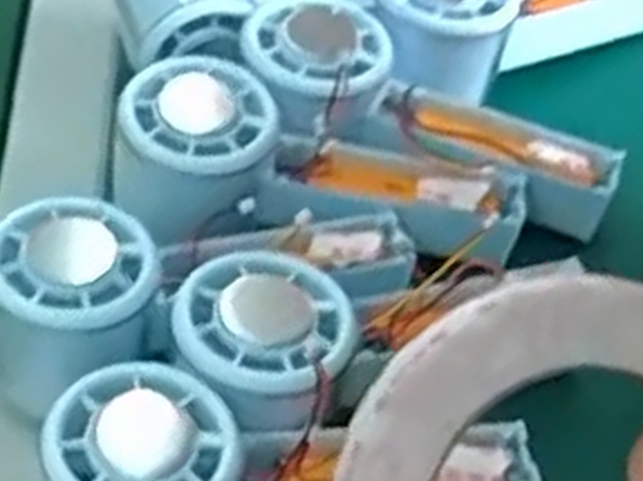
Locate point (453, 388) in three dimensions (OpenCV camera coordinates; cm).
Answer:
(3.2, 3.6, 31.0)

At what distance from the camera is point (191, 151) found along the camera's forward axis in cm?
45.1

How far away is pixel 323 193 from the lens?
474 mm

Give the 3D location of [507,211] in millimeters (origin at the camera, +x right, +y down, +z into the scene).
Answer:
(68, -10, 484)

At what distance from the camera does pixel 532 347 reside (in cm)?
31.3

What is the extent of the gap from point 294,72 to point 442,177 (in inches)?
2.67

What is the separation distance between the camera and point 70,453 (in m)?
0.364

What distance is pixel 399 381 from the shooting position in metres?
0.308

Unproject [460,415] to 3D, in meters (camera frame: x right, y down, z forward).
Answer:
(0.033, 0.042, 0.311)

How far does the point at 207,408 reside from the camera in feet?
1.241

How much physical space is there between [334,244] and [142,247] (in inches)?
3.03

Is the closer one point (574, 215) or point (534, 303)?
point (534, 303)

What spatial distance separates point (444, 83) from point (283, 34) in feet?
0.232

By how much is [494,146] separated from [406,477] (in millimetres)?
218

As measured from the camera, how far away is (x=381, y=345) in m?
0.428

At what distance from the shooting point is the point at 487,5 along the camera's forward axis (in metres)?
0.516

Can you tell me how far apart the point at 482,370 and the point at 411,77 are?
22.1 cm

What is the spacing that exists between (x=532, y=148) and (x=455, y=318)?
0.203 m

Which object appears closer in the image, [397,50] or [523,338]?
[523,338]

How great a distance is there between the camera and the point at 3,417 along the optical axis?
43.5cm

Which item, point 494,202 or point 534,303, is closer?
point 534,303
